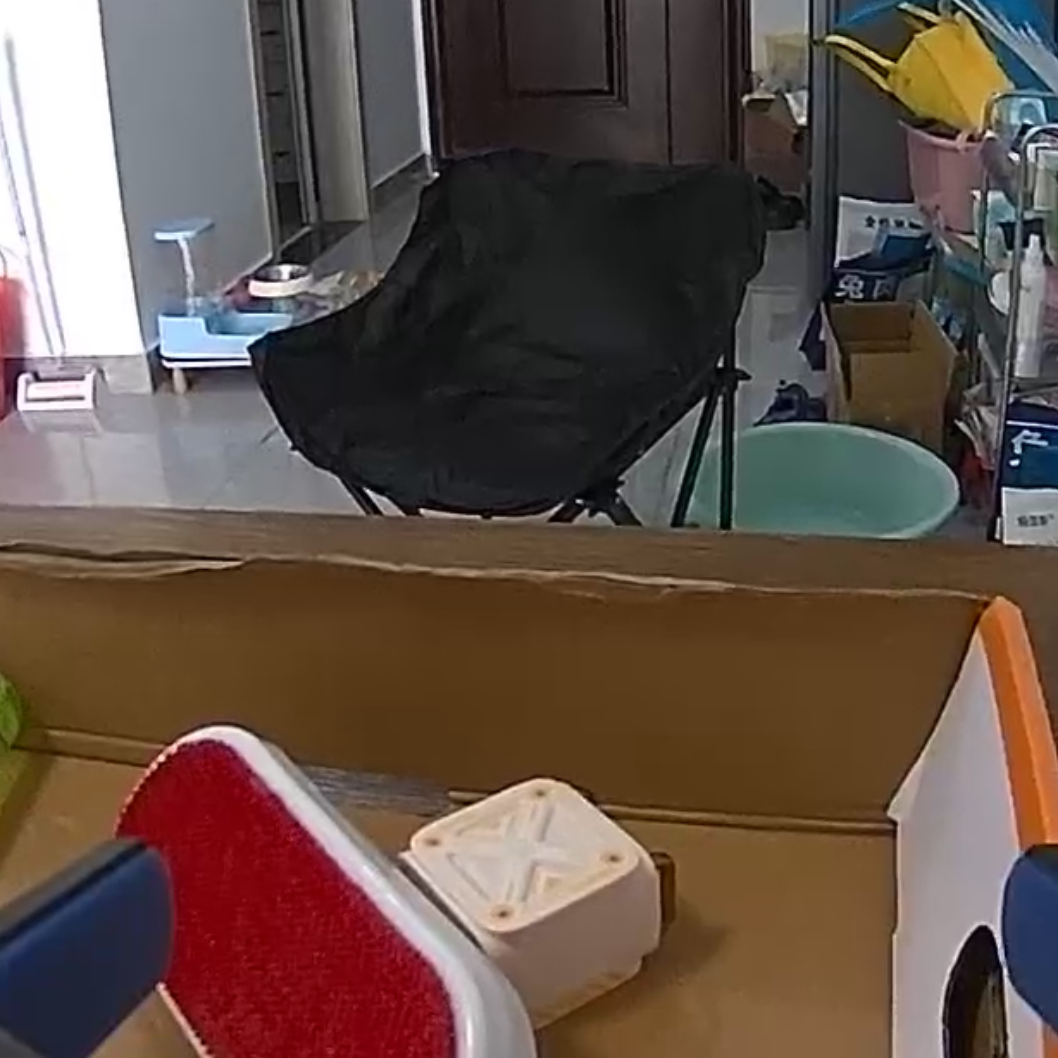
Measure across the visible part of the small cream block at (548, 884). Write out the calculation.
Actual size ≈ 4.9 cm
Edge pixels: (482, 802), (625, 979)
Size in the image = √((625 − 482)² + (979 − 802)²) = 228 px
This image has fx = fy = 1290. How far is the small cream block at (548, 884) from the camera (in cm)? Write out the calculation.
Distance = focal length × actual size ÷ size in the image = 1290 × 4.9 ÷ 228 = 27.7 cm
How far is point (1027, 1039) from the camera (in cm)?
18.2
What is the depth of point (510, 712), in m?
0.314
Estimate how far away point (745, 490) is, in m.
1.868
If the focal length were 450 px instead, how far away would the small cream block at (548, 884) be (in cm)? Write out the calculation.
Distance = focal length × actual size ÷ size in the image = 450 × 4.9 ÷ 228 = 9.7 cm
